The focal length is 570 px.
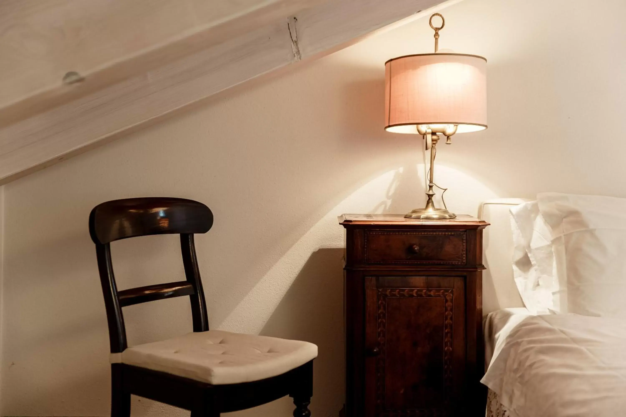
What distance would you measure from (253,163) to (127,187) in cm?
48

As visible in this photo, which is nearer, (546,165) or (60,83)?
(60,83)

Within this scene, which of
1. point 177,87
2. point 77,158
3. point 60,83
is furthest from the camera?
point 77,158

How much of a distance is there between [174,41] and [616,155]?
5.76 ft

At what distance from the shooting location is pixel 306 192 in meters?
2.17

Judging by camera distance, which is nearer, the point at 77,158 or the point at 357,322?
the point at 357,322

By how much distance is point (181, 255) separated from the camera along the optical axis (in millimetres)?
2078

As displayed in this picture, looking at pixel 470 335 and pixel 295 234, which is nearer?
pixel 470 335

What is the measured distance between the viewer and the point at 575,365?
1.32 meters

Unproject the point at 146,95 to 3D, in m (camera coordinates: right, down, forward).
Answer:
(-0.51, -0.34, 1.73)

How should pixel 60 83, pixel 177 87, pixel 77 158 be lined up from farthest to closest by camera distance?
1. pixel 77 158
2. pixel 177 87
3. pixel 60 83

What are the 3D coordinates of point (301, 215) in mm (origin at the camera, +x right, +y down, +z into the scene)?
(-46, 26, 2170)

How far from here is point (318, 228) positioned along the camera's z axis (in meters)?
2.18

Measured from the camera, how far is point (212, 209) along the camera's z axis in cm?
215

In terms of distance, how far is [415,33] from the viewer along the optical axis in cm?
215

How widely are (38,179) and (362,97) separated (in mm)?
1247

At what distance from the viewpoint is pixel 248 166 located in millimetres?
2158

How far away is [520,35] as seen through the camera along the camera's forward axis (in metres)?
2.16

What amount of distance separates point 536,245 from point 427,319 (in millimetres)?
522

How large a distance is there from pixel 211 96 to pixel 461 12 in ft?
3.29

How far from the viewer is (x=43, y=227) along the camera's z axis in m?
2.11

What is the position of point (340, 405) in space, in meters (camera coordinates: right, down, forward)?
(0.11, 0.76, 2.19)

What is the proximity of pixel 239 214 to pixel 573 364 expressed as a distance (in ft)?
4.16
